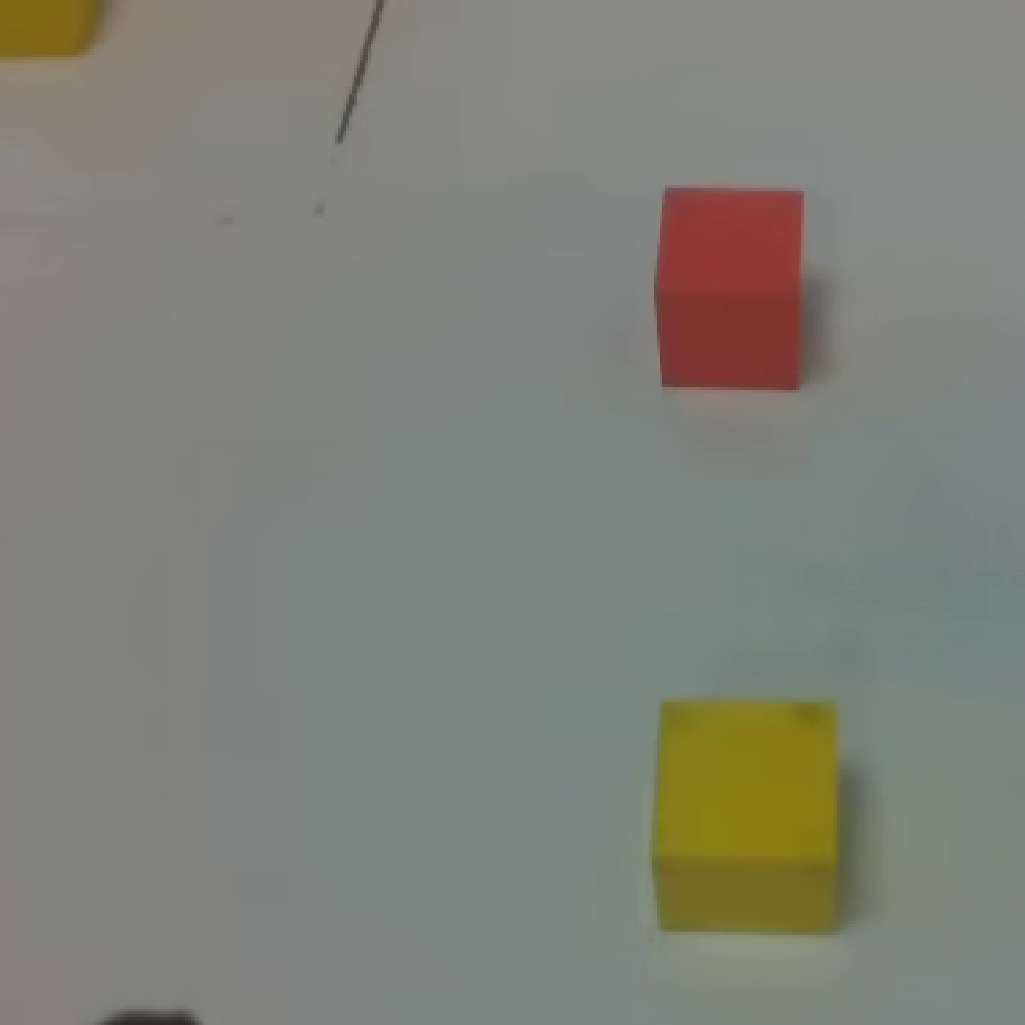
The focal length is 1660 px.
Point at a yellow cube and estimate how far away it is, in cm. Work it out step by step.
Position in the image: (742, 846)
Edge pixels: (745, 701), (745, 930)
Apparent span = 930 − 701 = 229 px
Actual span ≈ 5.2 cm
Distance = focal length × actual span ÷ apparent span = 1660 × 5.2 ÷ 229 = 37.7 cm
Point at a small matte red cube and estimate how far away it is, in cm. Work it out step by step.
Position in the image: (731, 243)
Edge pixels: (726, 385), (730, 189)
Apparent span = √((730 − 726)² + (385 − 189)²) = 196 px
Actual span ≈ 5.4 cm
Distance = focal length × actual span ÷ apparent span = 1660 × 5.4 ÷ 196 = 45.7 cm
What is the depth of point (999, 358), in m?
0.489
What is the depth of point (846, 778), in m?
0.404
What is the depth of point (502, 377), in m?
0.486
